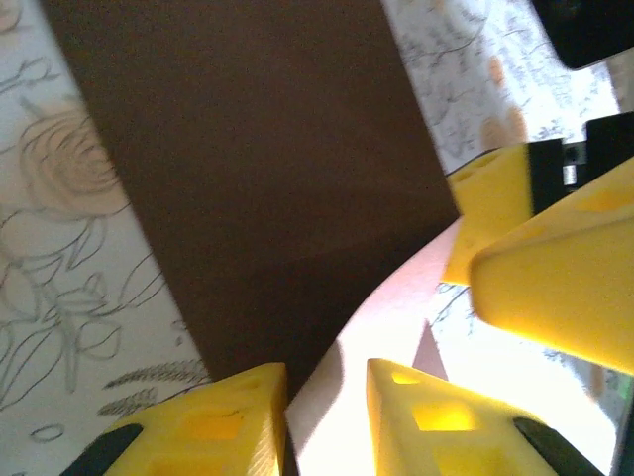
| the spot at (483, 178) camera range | 0.136 m |
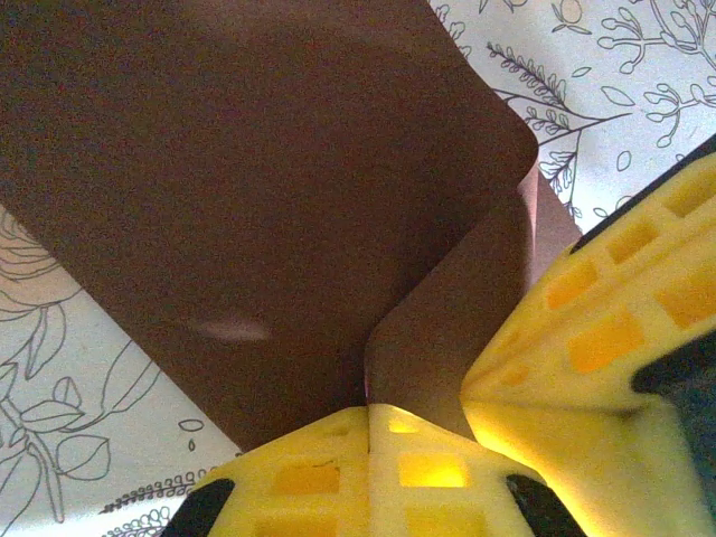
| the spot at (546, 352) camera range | 0.065 m |
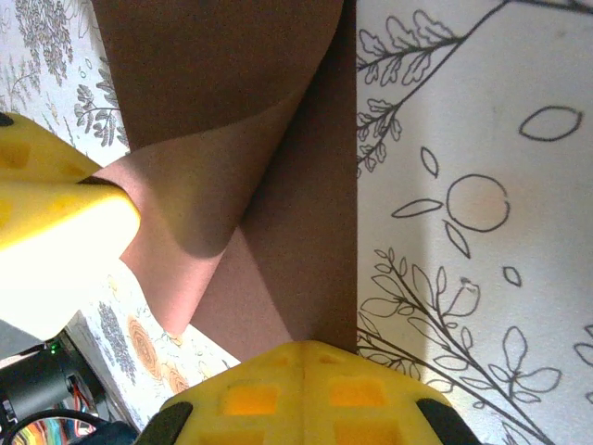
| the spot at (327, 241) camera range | 0.077 m |
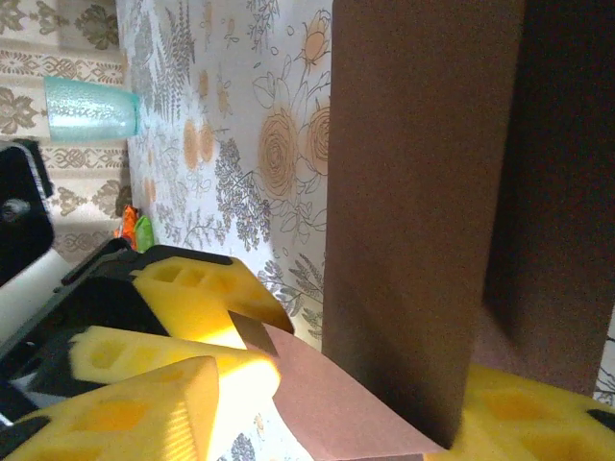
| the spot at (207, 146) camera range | 0.267 m |
